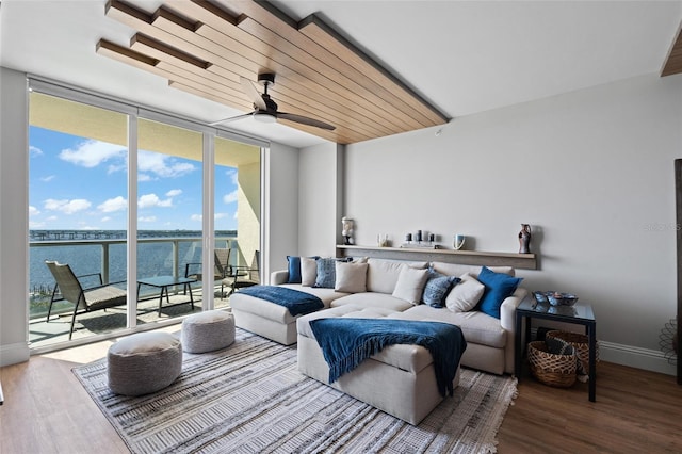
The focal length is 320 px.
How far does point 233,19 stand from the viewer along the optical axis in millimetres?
2145

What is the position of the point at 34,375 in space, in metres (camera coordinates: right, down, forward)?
(-2.63, 1.28, 2.74)

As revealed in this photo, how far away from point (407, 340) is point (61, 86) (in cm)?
413

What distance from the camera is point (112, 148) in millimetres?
3738

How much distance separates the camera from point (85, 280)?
354 cm

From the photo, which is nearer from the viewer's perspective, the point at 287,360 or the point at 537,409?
the point at 537,409

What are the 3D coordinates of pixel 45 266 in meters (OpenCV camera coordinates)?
(-3.07, 0.42, 3.31)

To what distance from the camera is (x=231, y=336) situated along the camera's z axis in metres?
3.40

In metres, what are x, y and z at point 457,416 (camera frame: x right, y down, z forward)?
(0.80, 1.29, 2.17)

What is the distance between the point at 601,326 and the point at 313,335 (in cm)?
287

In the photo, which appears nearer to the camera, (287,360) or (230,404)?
(230,404)

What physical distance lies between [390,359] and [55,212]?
3.73 meters

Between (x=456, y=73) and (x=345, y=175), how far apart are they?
2653 mm

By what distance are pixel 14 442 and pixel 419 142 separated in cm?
471

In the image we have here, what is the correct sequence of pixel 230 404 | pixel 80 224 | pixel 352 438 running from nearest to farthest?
1. pixel 352 438
2. pixel 230 404
3. pixel 80 224

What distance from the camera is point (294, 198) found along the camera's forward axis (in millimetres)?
5836

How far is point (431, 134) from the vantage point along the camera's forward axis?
438cm

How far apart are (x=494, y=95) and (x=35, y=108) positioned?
15.8 ft

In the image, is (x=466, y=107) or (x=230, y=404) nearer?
(x=230, y=404)

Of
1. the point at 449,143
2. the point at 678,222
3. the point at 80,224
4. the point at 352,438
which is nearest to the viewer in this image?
the point at 352,438

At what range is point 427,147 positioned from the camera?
14.5 ft

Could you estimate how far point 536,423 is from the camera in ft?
6.95

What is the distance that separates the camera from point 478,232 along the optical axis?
13.0 feet
